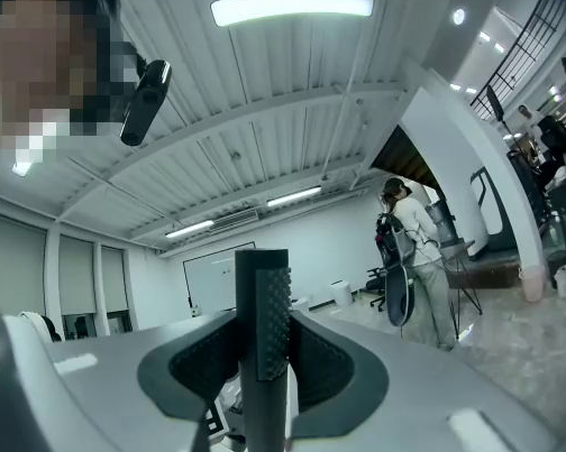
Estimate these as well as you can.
pixel x=222, y=220 distance from viewpoint: 387 centimetres
pixel x=121, y=261 distance from viewpoint: 294 centimetres
pixel x=392, y=330 distance from viewpoint: 176 centimetres
pixel x=128, y=195 distance from viewpoint: 194 centimetres
